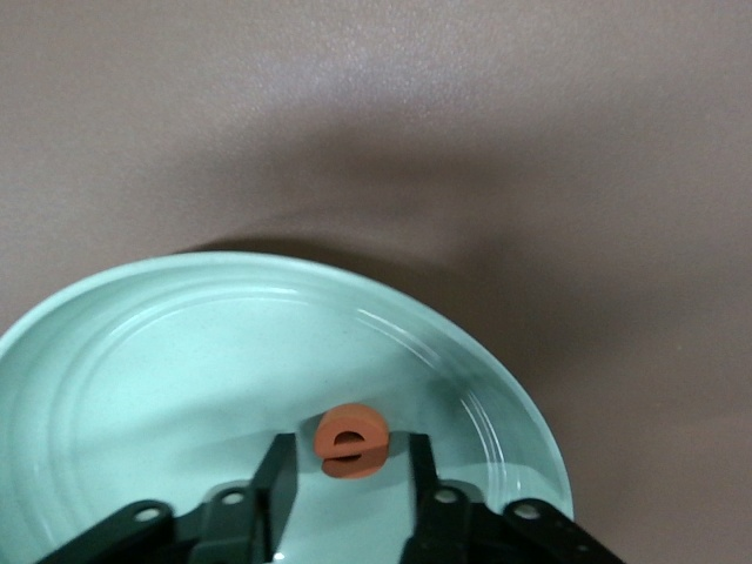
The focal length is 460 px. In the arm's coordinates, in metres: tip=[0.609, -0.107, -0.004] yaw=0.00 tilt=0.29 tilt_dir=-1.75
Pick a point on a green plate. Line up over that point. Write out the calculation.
Green plate: at (141, 353)
Going straight down, the gripper lands at: (351, 459)
Error right in the image ≈ -0.066 m
Error up in the image ≈ 0.045 m
Image right, in the arm's axes = (cos(yaw), sin(yaw)) = (cos(0.00), sin(0.00)) = (1.000, 0.000)
Image up, in the arm's axes = (-sin(yaw), cos(yaw)) = (0.000, 1.000)
Move = error right × image right + error up × image up = -0.066 × (1.000, 0.000) + 0.045 × (0.000, 1.000) = (-0.066, 0.045) m
Goal = tip + move = (0.609, -0.107) + (-0.066, 0.045) = (0.543, -0.062) m
Distance to move = √((-0.066)² + 0.045²) = 0.080 m
Already lined up (within 0.02 m)? 0.080 ≥ 0.02, so no
